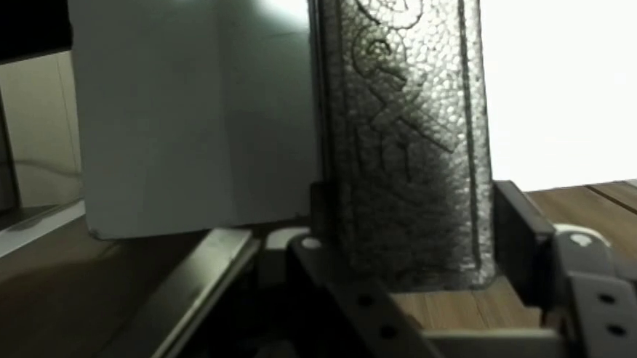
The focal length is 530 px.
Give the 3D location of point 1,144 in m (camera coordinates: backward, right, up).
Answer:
(-1.282, -0.759, 0.084)

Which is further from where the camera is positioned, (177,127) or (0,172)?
(0,172)

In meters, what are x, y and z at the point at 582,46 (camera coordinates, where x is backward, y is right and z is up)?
(-0.191, 0.096, 0.048)

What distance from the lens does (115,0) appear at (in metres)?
0.226

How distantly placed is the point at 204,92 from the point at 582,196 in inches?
29.00

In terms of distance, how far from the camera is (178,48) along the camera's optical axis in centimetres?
22.0

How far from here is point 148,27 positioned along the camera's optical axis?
8.76 inches

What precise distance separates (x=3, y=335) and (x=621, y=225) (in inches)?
27.56

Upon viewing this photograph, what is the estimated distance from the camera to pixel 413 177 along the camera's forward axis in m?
0.150

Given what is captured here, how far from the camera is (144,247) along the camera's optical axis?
791 mm

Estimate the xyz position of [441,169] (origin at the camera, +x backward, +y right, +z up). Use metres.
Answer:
(-0.150, 0.035, 0.003)

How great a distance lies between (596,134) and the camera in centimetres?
19.3

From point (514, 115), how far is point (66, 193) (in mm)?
1242

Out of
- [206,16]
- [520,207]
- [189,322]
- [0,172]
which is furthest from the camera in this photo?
[0,172]

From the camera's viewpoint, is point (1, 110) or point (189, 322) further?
point (1, 110)

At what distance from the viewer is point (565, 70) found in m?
0.193

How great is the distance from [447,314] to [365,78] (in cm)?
36.7

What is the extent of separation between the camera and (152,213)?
8.55 inches

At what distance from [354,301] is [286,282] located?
0.027 meters

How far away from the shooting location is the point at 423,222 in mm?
150

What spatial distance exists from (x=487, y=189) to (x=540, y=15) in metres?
0.083

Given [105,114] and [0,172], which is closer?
[105,114]

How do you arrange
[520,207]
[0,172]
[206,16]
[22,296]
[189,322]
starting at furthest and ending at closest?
[0,172], [22,296], [206,16], [520,207], [189,322]
